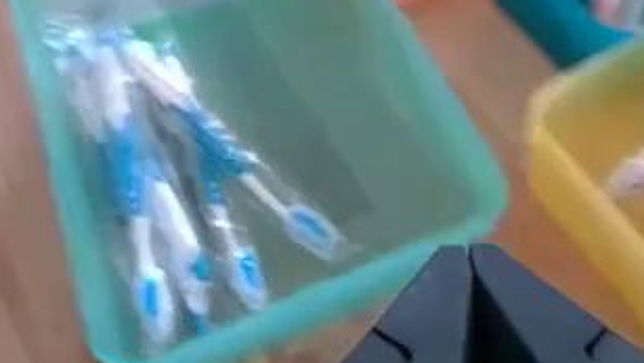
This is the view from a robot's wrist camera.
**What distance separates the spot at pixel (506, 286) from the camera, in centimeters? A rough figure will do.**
8 cm

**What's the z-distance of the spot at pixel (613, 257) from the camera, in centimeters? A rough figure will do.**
31 cm

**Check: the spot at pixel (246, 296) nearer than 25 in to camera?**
yes

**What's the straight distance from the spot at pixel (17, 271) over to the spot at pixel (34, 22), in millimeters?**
134 mm

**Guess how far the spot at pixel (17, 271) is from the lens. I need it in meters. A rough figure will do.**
0.37 m

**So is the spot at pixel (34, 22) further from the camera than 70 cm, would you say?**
no

